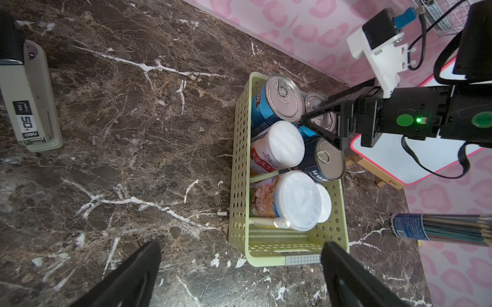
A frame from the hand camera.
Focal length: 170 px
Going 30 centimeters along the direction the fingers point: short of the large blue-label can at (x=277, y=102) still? no
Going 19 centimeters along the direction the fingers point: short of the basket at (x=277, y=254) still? no
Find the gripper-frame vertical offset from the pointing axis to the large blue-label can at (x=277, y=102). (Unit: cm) up 3.2 centimeters
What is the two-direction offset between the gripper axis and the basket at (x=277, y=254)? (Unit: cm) right 5.4 centimeters and down 14.8 centimeters
